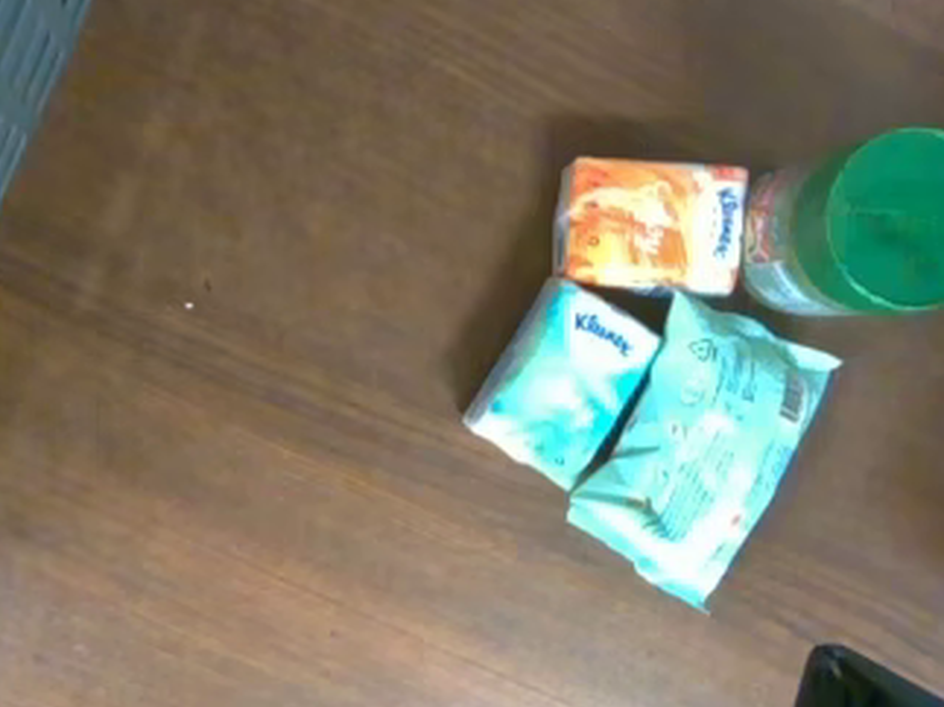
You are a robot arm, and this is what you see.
Is the crinkled packet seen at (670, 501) too wide for fingers limited to a 6 inches opening? Answer yes or no.
no
To be centred horizontally in the shot, must the crinkled packet move to the right or to the left?
left
